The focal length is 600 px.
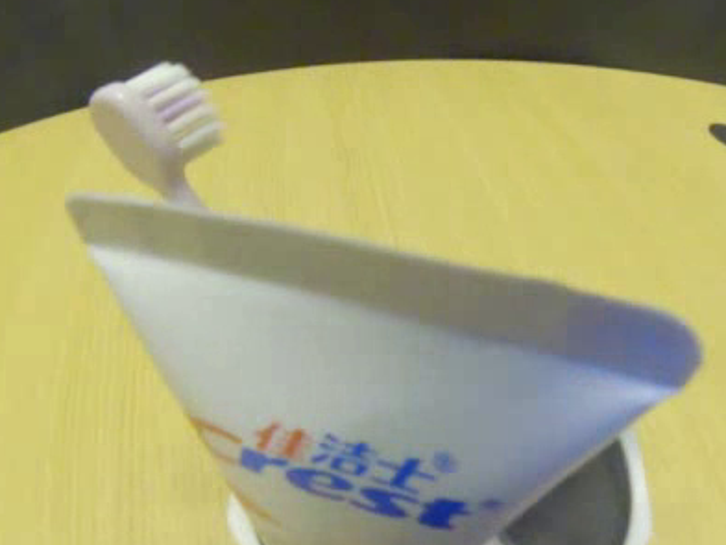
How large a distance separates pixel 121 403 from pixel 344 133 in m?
0.294

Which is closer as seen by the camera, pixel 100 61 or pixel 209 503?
pixel 209 503

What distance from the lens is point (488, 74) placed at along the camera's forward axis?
1.808ft

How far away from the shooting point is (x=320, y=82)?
0.540m

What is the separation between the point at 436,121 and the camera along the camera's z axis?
1.606 feet

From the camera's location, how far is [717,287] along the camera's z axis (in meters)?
0.356

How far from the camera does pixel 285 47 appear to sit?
1.743 ft

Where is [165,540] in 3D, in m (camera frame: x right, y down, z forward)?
(-0.097, 0.133, 0.239)

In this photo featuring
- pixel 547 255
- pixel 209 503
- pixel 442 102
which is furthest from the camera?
pixel 442 102

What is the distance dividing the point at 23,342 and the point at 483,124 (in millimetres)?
392

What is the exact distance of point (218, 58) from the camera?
1.722 feet

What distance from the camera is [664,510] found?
0.783 ft

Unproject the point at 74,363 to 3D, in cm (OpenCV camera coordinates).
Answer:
(-17.3, 4.8, 32.3)

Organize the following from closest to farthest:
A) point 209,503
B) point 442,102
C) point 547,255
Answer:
1. point 209,503
2. point 547,255
3. point 442,102

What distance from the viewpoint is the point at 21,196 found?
0.469 metres

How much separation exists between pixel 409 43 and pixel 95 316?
0.397m

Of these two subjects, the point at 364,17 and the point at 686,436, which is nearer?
the point at 686,436

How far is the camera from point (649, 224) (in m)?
0.401

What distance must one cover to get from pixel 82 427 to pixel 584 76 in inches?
22.37

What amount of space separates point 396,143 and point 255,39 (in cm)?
19.2

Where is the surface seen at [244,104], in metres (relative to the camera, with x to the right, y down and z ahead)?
(-0.109, -0.180, 0.518)

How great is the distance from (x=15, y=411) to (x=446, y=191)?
324mm

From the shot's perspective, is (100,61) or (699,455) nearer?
(699,455)
